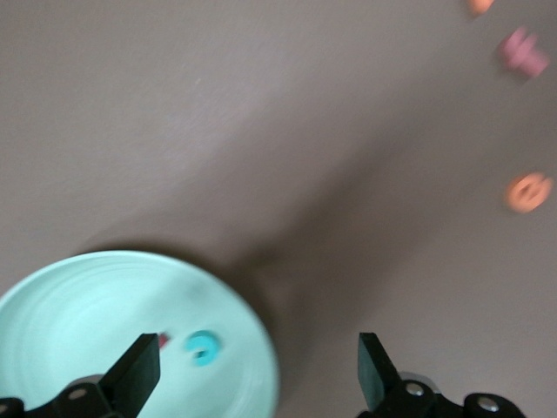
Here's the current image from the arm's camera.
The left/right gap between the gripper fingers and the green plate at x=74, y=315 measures 13.4 cm left.
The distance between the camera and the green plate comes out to 23.4 cm.
